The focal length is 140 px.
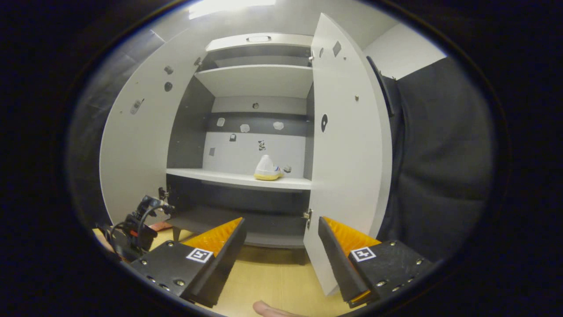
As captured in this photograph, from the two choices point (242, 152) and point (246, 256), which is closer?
point (246, 256)

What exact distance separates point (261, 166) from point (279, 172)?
7.2 cm

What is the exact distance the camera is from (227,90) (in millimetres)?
563

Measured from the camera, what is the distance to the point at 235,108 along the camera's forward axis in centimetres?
63.1

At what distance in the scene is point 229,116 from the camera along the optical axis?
630 mm

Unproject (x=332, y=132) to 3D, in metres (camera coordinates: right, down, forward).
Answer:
(0.089, -0.058, 0.230)

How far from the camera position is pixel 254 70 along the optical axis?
1.386 ft

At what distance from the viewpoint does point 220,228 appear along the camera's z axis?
110mm

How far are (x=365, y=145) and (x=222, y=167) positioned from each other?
620 mm

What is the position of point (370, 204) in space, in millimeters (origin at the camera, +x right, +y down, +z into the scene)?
(85, 46, 111)

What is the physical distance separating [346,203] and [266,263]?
1.371 ft

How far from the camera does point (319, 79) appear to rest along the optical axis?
307 mm

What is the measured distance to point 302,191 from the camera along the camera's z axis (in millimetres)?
575

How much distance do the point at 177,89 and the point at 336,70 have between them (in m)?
0.48

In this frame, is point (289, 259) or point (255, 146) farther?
point (255, 146)

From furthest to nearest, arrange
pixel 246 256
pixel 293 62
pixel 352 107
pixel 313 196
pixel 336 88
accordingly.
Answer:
pixel 293 62 > pixel 246 256 > pixel 313 196 > pixel 336 88 > pixel 352 107

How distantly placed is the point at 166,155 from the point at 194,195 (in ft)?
0.91

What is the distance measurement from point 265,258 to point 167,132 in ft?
1.96

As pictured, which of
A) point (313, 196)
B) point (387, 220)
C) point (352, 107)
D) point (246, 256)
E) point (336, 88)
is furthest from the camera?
point (387, 220)

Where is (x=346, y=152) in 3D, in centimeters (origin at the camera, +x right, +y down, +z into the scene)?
(8.8, -1.4, 17.5)

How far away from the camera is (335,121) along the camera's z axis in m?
0.22

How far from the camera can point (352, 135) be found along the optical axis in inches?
6.26

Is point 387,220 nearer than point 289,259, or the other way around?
point 289,259
